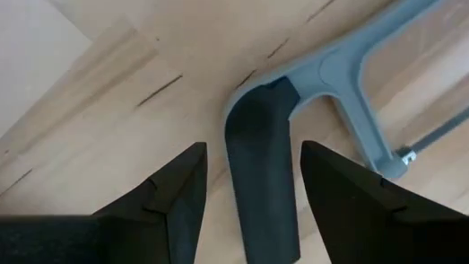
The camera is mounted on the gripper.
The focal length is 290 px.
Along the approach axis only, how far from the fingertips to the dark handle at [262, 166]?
10 mm.
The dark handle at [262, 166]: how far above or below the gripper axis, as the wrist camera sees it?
11 mm down.
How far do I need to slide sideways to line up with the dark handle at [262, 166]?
4 mm to the right.
